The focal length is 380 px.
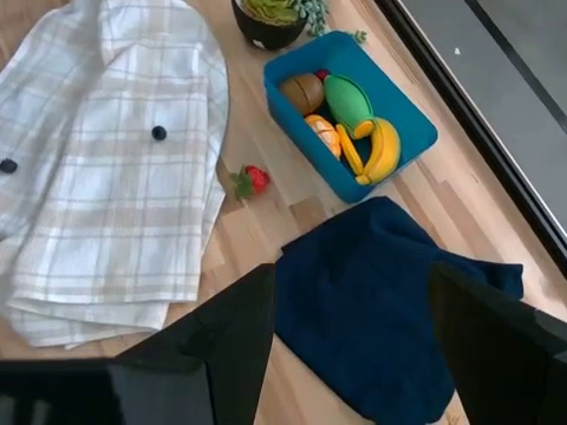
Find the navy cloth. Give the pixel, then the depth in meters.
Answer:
[378,294], 0.401 meters

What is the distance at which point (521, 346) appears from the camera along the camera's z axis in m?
0.061

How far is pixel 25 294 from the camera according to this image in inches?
13.57

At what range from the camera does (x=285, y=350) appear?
1.263 feet

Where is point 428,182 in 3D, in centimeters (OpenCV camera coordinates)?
(18.4, -3.9, 47.4)

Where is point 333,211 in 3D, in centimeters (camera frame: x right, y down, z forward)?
(6.0, -0.1, 44.6)

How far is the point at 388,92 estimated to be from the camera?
452 mm

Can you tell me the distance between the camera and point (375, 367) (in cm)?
38.0

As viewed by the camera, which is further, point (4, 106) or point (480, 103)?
point (480, 103)

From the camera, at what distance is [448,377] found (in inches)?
14.98

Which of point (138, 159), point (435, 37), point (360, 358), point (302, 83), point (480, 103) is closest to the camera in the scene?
point (360, 358)

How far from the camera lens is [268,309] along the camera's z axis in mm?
95

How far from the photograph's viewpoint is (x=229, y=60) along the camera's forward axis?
0.510 meters

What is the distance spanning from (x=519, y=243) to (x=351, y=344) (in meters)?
0.254

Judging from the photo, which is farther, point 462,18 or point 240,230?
point 462,18

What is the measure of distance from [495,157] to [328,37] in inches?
10.44

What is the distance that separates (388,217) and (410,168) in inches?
3.85

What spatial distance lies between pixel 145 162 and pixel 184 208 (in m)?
0.069
